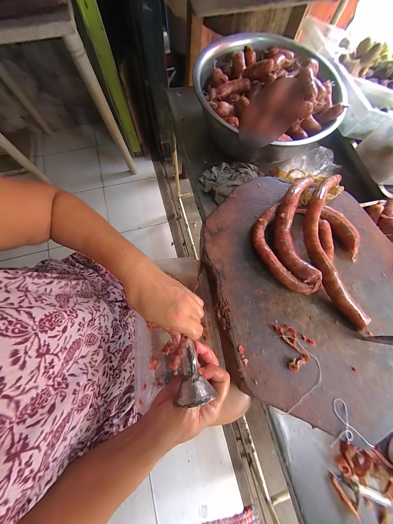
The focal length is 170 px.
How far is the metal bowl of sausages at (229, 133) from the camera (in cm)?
42.9
